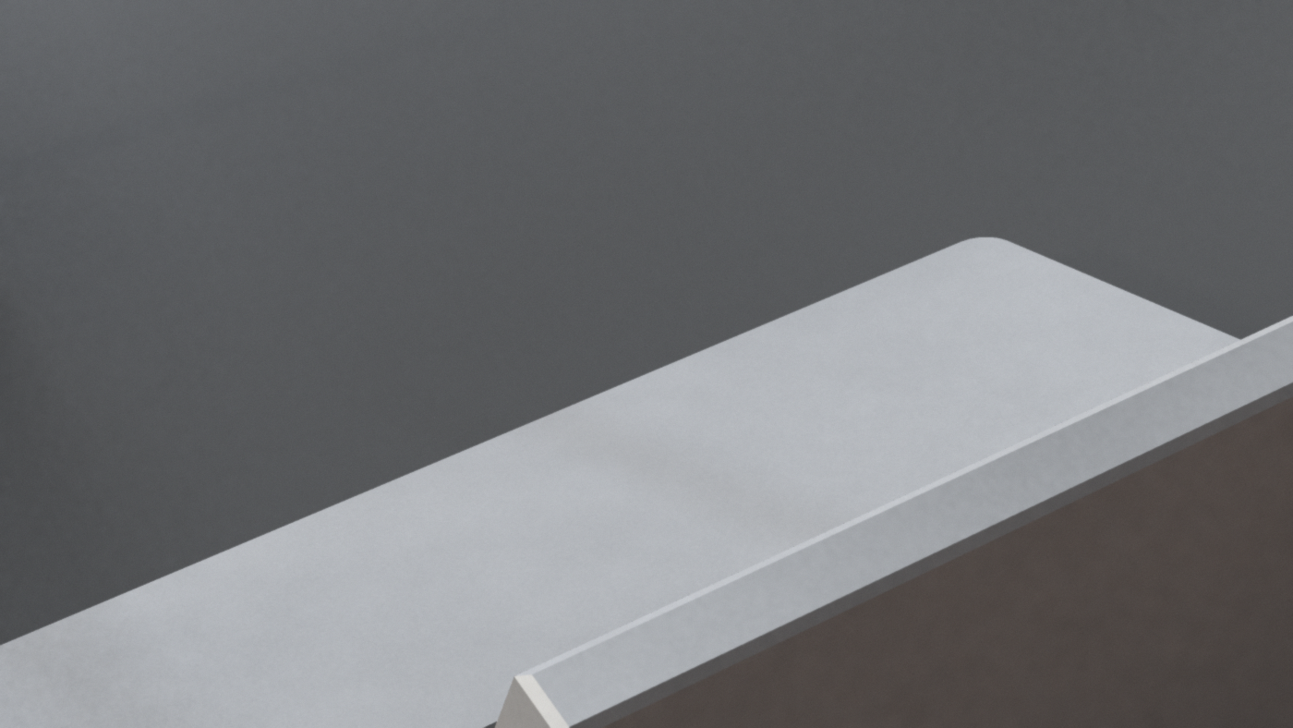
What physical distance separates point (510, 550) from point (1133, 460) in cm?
35.9

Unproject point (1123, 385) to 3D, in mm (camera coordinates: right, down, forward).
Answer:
(99, 4, 730)

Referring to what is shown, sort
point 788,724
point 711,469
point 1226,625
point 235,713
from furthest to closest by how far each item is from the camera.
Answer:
point 711,469, point 235,713, point 1226,625, point 788,724

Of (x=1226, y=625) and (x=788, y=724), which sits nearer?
(x=788, y=724)

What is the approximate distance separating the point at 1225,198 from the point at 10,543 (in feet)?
0.978

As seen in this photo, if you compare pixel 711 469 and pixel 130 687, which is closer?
pixel 130 687

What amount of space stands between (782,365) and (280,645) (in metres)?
0.141

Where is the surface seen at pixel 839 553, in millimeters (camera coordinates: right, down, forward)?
(18, 18, 327)

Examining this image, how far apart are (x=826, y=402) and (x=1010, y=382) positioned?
0.127ft

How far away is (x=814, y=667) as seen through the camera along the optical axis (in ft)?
1.086

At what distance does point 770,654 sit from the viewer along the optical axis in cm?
32.1

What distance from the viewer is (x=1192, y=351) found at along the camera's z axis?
74.1cm

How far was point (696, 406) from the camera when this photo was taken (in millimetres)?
739

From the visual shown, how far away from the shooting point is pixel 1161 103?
2.923 feet

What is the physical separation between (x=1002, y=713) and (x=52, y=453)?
16.96 inches

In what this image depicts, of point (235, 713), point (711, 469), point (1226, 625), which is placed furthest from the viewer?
point (711, 469)

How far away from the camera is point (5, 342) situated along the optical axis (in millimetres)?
828

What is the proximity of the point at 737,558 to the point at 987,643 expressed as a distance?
0.325 m

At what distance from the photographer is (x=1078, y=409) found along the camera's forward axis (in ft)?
2.370

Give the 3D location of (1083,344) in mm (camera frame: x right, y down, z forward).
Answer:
(93, -4, 749)

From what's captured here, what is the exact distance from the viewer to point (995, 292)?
775mm

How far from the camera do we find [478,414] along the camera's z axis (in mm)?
772
